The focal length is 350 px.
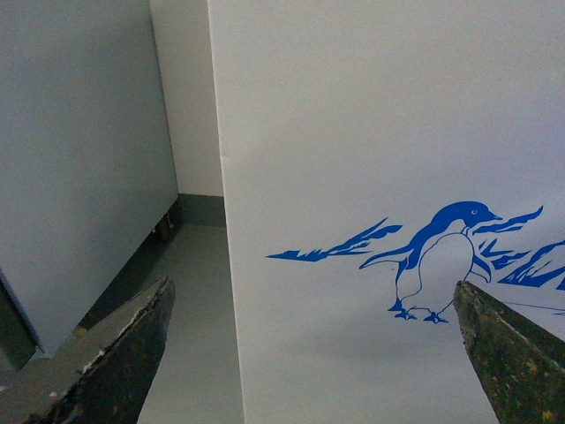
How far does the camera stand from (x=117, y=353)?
0.071 meters

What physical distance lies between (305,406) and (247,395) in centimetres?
7.2

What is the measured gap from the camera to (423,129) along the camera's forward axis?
240 mm

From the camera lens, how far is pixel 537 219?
0.855 feet

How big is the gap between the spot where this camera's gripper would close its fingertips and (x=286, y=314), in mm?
261

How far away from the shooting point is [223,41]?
0.758 feet

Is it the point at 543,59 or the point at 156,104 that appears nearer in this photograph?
the point at 543,59

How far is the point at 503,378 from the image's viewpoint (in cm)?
8.1

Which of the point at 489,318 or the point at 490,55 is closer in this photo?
the point at 489,318

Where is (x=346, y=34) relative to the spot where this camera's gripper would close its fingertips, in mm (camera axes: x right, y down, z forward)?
(31, -136, 117)

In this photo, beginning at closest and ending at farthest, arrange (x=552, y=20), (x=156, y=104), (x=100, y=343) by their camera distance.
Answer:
1. (x=100, y=343)
2. (x=552, y=20)
3. (x=156, y=104)

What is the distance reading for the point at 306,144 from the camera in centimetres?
25.8

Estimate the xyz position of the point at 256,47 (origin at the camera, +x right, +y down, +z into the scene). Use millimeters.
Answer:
(-17, -111, 230)

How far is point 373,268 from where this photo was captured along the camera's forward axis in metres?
0.308

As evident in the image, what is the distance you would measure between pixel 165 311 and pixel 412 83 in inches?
8.23

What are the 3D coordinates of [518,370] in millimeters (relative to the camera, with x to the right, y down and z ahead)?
(52, 34, 77)

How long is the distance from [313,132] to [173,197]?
0.791m

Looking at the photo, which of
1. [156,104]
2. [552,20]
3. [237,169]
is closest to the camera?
[552,20]

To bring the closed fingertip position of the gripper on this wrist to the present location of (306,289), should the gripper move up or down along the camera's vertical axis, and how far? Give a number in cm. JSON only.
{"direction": "down", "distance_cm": 4.6}

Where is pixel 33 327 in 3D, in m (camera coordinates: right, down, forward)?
(-0.388, 0.171, 0.543)

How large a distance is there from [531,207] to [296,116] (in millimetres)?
185

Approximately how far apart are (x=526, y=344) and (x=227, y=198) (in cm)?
24.5

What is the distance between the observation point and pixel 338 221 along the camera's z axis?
288mm

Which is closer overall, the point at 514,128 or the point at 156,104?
the point at 514,128

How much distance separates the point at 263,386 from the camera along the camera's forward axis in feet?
1.358

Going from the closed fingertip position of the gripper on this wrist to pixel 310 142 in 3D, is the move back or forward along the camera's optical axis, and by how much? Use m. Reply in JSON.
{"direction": "forward", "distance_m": 0.155}

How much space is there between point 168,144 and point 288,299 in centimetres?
69.5
